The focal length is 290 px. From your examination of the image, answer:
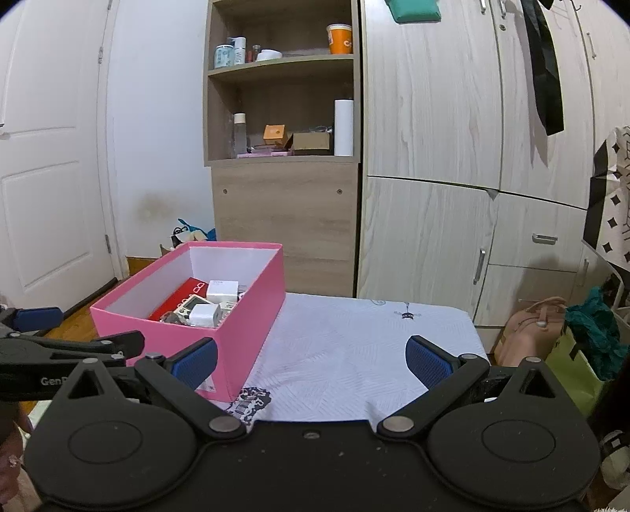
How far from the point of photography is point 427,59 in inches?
22.76

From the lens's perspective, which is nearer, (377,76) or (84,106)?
(377,76)

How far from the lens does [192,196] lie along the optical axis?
1314 mm

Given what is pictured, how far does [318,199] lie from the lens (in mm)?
817

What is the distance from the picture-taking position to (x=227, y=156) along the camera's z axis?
95.5 cm

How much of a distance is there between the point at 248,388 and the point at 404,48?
846 millimetres

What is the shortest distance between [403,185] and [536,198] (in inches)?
16.71

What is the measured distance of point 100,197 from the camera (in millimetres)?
1275

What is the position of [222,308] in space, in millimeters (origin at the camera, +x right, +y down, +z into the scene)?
(-149, 64, 484)

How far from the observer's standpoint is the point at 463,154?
2.166 ft

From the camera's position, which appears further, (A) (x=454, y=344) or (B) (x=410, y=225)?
(B) (x=410, y=225)

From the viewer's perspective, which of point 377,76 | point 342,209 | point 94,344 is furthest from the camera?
point 342,209

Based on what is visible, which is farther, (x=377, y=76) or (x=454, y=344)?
(x=377, y=76)

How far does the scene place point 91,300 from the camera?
48.83 inches

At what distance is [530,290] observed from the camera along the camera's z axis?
75.0cm

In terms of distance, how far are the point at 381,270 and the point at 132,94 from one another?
1.535 metres

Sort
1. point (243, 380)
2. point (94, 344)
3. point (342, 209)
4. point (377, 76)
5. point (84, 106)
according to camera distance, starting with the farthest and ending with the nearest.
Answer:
point (84, 106)
point (342, 209)
point (377, 76)
point (243, 380)
point (94, 344)

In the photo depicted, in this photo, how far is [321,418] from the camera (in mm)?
301

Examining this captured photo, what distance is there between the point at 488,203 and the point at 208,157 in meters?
0.864

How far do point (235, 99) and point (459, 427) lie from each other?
1177 mm

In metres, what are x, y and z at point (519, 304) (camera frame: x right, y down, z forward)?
(0.689, 0.107, 0.774)

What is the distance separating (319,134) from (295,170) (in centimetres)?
19.3

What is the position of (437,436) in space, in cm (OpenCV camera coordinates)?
(2.7, 3.4, 4.9)
